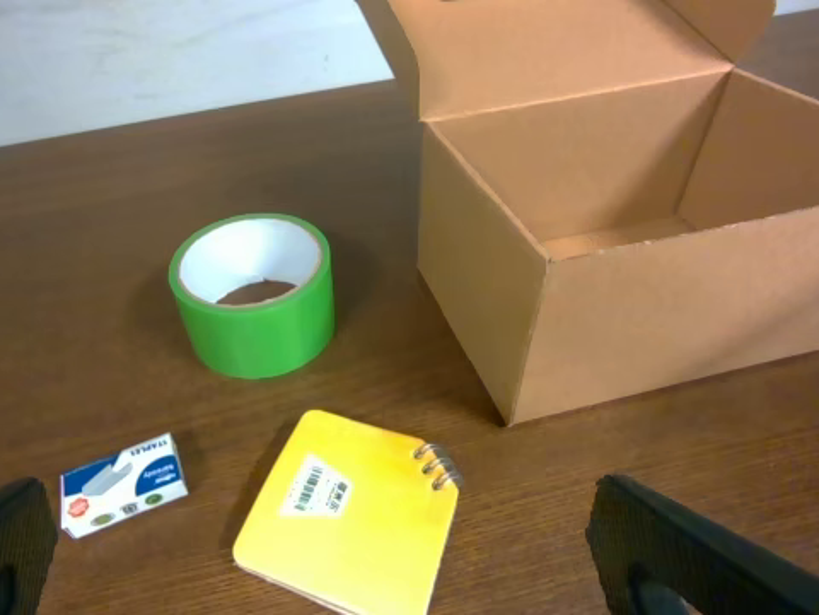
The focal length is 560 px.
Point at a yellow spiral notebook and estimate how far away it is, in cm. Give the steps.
Location: (345, 532)
Endpoints: (262, 491), (444, 543)
Size in the image = √((444 - 262)² + (543 - 491)²) = 189 px
True size ≈ 7.9 cm
Distance = focal length × true size / size in the image = 560 × 7.9 / 189 = 23.4 cm
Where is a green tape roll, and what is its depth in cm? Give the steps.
Location: (261, 339)
Endpoints: (184, 320), (329, 271)
Size in the image = √((329 - 184)² + (320 - 271)²) = 153 px
True size ≈ 8.0 cm
Distance = focal length × true size / size in the image = 560 × 8.0 / 153 = 29.3 cm
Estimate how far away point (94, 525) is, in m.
0.241
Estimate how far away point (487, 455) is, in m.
0.261
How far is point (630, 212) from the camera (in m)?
0.370
